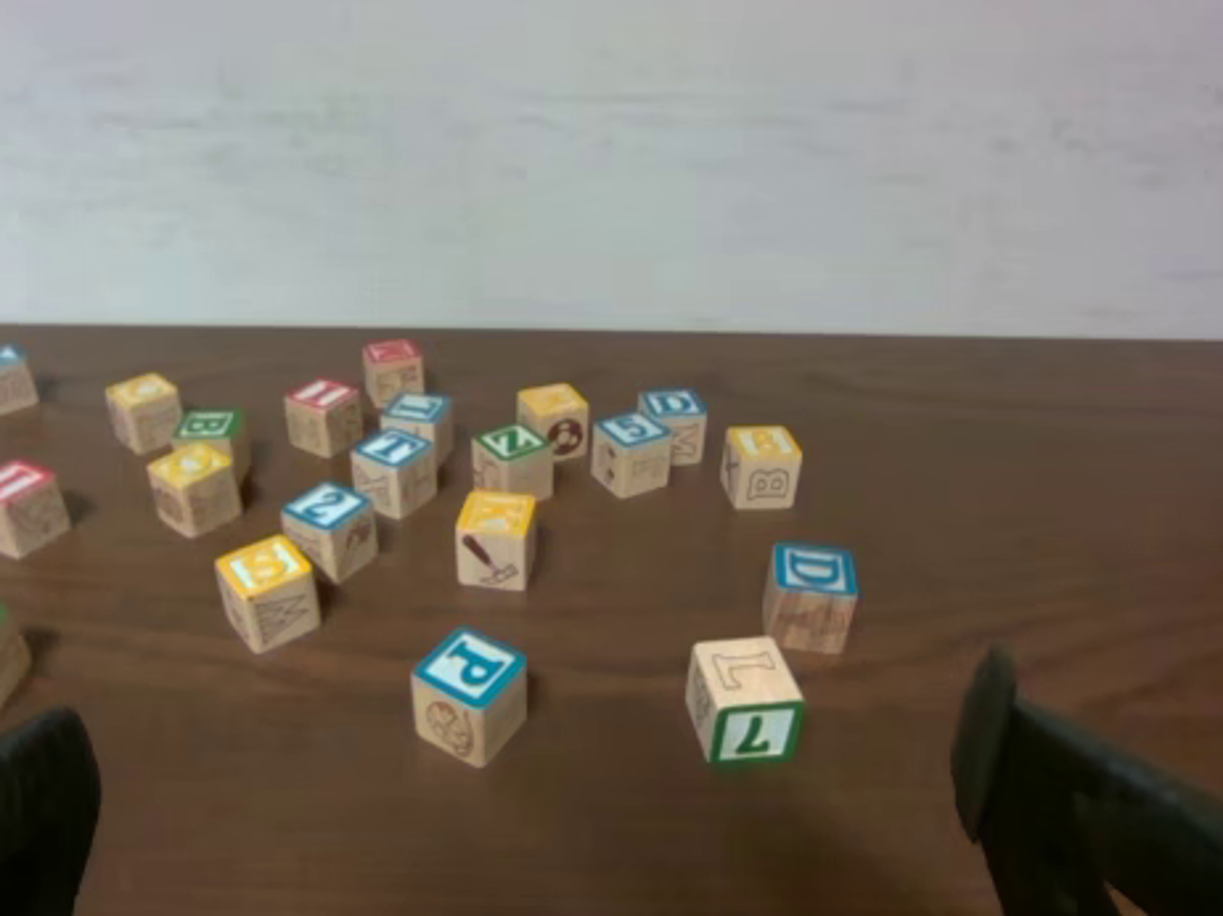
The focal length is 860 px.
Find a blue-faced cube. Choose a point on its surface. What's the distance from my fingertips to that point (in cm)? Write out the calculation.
Where the fingertips would meet: pixel (517, 788), depth ≈ 9.5 cm
Blue-faced cube: pixel (469, 676), depth ≈ 28.8 cm
Ahead = object depth − fingertip depth = 28.8 − 9.5 = 19.3 cm
Right of the fingertips ≈ -1.6 cm
Down from the fingertips ≈ 3.3 cm
Distance = √(ahead² + right² + down²) = √(19.3² + (-1.6)² + 3.3²) = 19.6 cm
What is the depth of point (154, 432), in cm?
47.0
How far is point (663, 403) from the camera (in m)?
0.45
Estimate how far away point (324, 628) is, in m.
0.35
